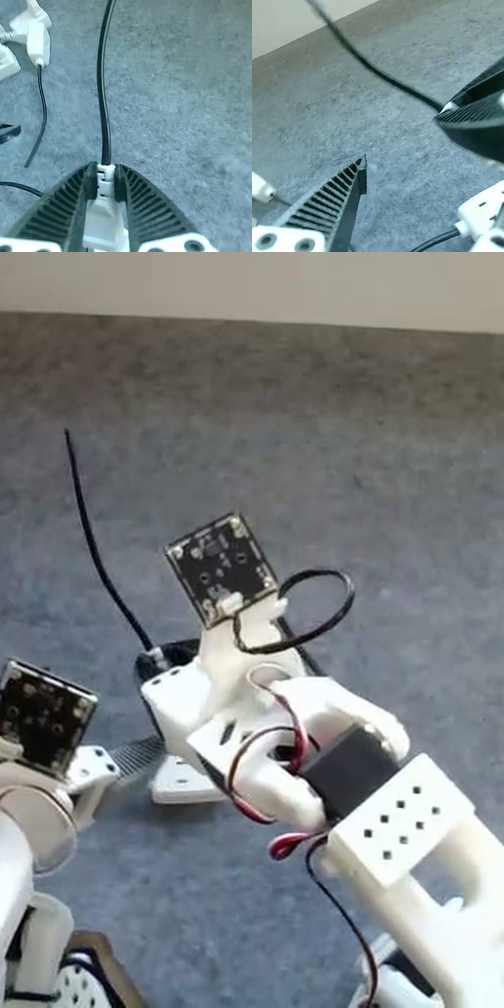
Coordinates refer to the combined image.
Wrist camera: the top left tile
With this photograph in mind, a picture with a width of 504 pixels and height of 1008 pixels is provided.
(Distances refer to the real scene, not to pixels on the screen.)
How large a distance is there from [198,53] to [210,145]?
11.9 centimetres

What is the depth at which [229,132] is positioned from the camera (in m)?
0.242

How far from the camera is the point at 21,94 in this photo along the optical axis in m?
0.281

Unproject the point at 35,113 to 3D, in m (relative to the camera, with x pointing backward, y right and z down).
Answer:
(-0.269, -0.103, -0.015)

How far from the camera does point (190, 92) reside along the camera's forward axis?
0.871 feet

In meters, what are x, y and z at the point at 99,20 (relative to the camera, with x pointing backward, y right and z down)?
(-0.326, -0.036, -0.145)

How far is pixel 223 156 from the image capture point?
0.759 ft

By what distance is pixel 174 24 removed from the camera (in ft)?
1.024

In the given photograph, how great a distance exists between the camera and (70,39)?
315mm

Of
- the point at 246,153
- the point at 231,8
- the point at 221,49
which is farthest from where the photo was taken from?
the point at 231,8

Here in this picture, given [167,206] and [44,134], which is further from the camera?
[44,134]

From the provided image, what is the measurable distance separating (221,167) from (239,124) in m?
0.051

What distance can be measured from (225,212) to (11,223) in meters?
0.196

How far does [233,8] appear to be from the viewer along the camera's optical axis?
31.7cm

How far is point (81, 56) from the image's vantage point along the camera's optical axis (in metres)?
0.300

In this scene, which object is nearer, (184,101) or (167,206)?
(167,206)

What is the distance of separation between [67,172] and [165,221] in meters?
0.168

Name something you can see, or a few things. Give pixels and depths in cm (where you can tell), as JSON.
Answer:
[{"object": "thin round black cord", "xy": [102, 94]}, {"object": "white moulded plastic plug", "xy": [101, 218], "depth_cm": 12.3}]
